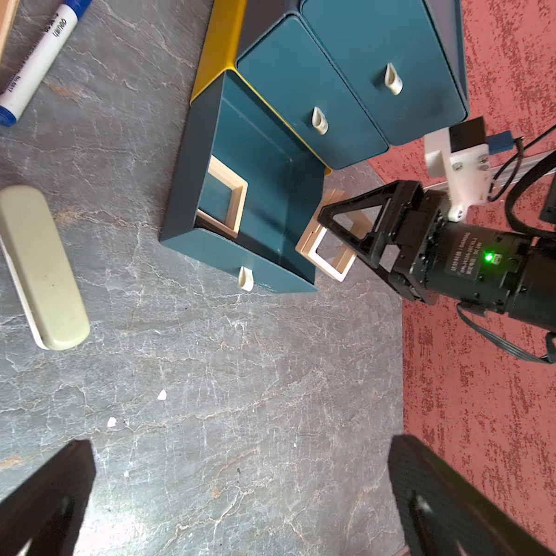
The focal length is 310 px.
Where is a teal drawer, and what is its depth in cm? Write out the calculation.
Pixel: (284, 66)
Edges: (284, 119), (341, 79)
Size in pixels = √((341 − 284)² + (119 − 79)²) = 70 px
Real size ≈ 6.7 cm
Depth = focal length × real size / size in pixels = 310 × 6.7 / 70 = 29.7 cm
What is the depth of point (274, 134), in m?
0.423
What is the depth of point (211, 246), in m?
0.293
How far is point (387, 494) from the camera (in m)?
0.583
